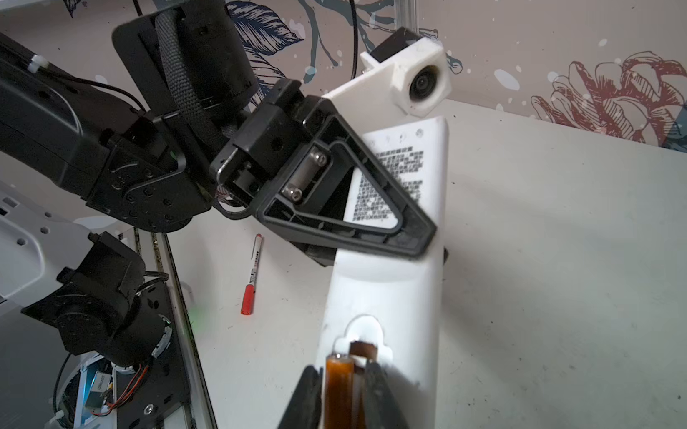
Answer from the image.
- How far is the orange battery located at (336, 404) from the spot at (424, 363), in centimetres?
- It comes to 3.3 cm.
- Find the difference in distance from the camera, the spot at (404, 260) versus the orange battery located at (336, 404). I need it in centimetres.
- 2.9 cm more distance.
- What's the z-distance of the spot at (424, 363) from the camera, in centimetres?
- Around 9.8 cm.
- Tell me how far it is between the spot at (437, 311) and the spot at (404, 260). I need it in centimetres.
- 2.2 cm or so.
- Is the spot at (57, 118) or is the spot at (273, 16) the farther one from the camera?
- Farther: the spot at (273, 16)
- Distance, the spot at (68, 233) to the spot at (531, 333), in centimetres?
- roughly 44.6 cm
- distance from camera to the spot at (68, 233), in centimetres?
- 24.5 cm from the camera.
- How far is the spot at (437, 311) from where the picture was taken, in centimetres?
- Approximately 10.8 cm.
